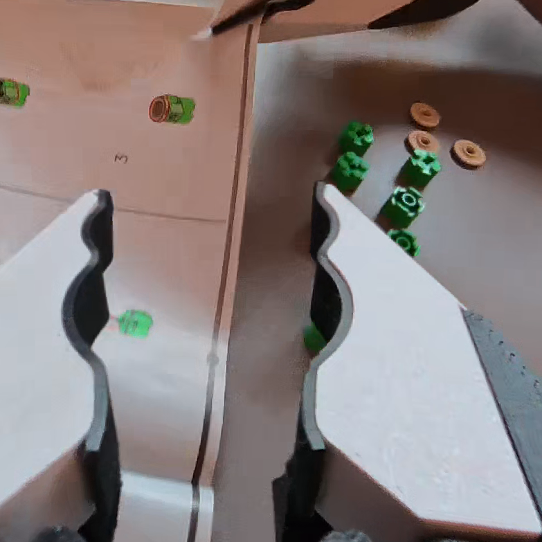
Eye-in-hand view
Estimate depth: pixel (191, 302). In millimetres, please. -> About 216 millimetres from the camera.
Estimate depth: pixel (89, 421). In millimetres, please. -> About 73 millimetres from the camera.
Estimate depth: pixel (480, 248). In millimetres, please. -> About 281 millimetres from the camera.
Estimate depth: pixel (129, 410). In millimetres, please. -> About 187 millimetres from the camera.
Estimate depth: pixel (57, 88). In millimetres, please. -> About 249 millimetres from the camera.
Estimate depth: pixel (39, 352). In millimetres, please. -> About 82 millimetres from the camera.
